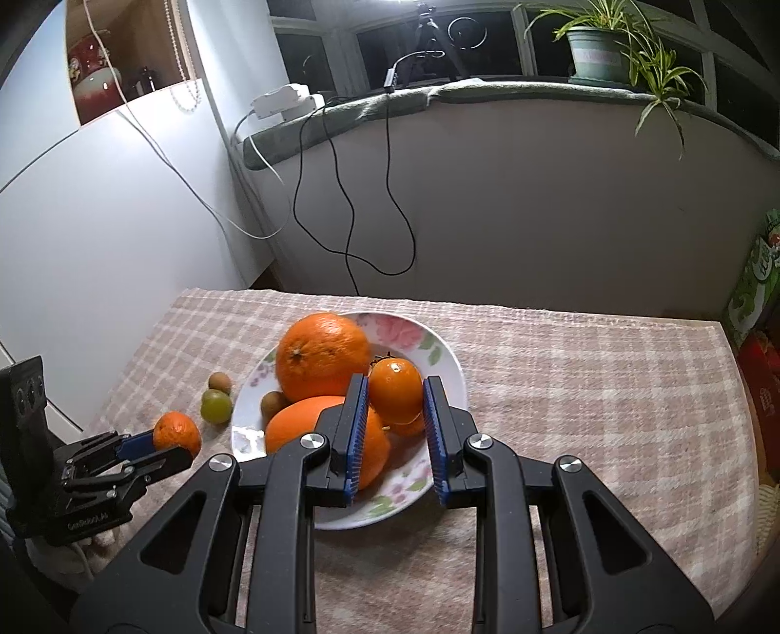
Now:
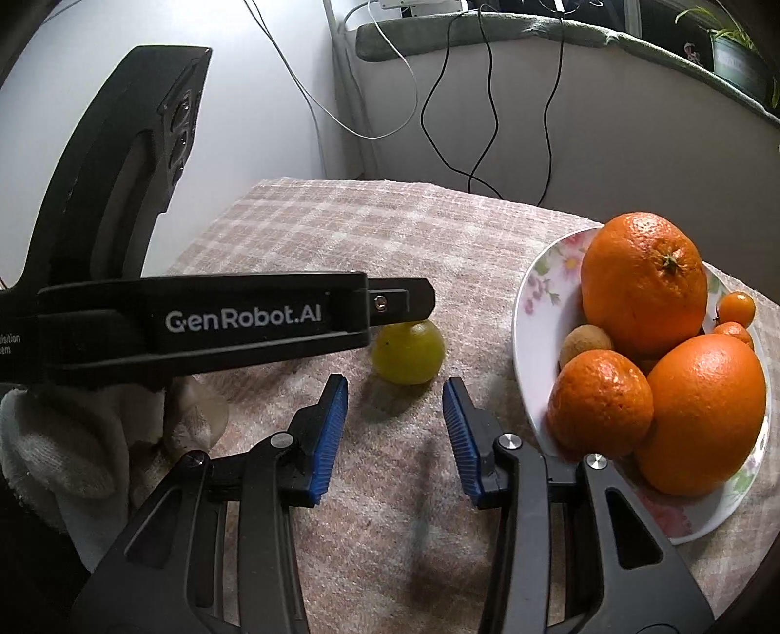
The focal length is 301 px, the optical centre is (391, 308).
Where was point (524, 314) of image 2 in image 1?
[249, 387]
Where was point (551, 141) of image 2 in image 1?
[403, 208]
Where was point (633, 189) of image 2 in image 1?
[493, 228]
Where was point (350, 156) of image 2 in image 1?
[259, 250]
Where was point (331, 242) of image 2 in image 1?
[208, 343]
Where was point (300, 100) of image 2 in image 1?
[206, 216]
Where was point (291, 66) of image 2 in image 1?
[195, 188]
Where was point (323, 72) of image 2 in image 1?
[223, 185]
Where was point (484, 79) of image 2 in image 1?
[335, 170]
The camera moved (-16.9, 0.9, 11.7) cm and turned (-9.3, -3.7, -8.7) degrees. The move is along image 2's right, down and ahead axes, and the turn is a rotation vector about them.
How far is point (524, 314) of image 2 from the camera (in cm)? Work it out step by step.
In image 1: (249, 387)
Lens distortion: too large to triangulate
Depth ~ 12.4 cm
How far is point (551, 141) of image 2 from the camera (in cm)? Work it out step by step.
In image 1: (403, 208)
Lens distortion: too large to triangulate
Depth ~ 38.2 cm
